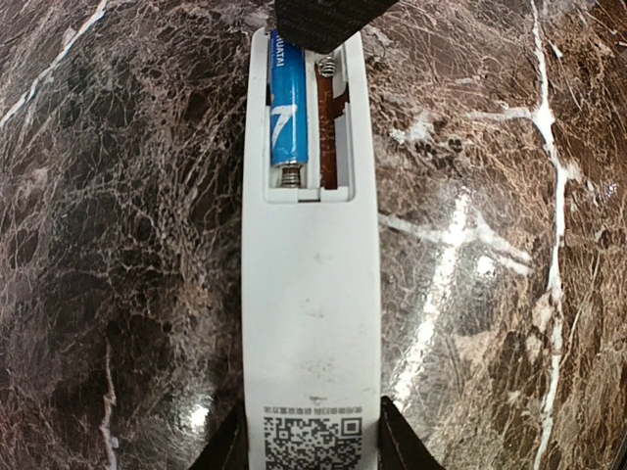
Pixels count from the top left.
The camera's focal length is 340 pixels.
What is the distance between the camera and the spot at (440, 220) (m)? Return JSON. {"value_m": 0.108}
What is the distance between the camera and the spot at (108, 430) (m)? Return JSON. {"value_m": 0.091}
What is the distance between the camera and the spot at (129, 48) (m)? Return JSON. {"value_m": 0.114}
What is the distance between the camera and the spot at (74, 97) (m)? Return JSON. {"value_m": 0.110}
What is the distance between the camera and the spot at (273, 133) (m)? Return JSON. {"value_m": 0.089}
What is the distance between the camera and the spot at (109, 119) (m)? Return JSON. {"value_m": 0.109}
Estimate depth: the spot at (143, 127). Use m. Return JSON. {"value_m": 0.109}
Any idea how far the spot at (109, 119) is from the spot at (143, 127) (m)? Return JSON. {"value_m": 0.017}
